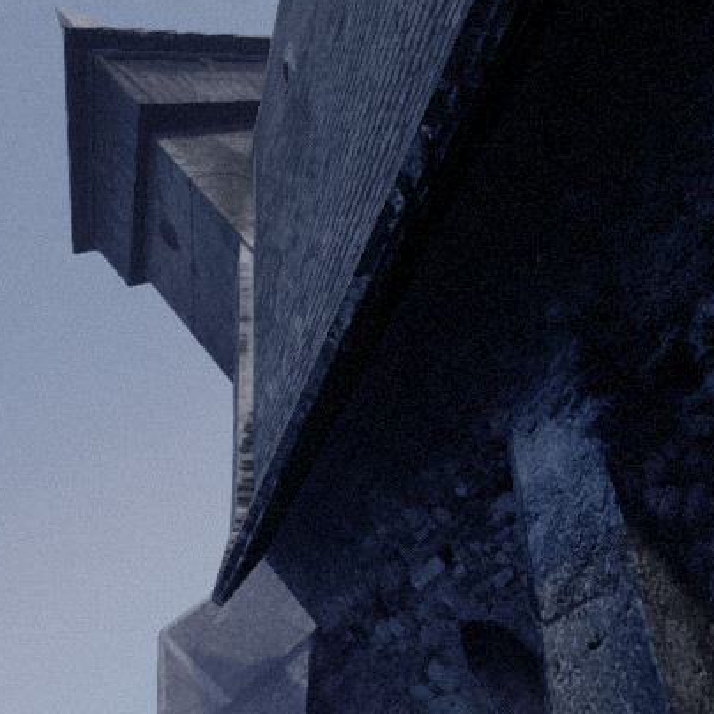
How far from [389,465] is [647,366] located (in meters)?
2.09

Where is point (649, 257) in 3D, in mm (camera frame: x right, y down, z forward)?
(1224, -408, 2309)

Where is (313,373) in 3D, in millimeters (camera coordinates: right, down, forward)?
(-234, 110, 3225)

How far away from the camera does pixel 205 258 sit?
32.4ft

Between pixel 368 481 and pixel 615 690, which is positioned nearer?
pixel 615 690

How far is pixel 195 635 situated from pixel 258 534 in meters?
25.5

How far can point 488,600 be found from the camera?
12.5 ft

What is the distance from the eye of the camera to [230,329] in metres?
10.1

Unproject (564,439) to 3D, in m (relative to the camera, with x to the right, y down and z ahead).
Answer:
(0.96, 0.38, 2.50)

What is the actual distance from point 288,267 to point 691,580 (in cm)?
473

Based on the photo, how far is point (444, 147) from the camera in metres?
2.20

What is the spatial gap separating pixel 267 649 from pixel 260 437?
2224 centimetres

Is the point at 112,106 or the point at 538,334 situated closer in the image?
the point at 538,334

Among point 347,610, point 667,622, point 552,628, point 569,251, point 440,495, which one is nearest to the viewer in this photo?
point 667,622

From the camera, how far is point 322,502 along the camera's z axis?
499cm

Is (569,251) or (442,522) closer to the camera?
(569,251)

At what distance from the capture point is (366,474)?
4338 millimetres

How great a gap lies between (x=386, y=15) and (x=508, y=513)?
127 inches

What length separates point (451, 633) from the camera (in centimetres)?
430

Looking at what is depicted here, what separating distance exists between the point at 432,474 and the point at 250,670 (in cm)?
2423

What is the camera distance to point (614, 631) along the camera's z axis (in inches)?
74.7

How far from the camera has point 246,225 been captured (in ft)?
29.7

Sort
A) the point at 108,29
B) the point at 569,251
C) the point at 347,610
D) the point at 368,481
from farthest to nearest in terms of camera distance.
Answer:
1. the point at 108,29
2. the point at 347,610
3. the point at 368,481
4. the point at 569,251
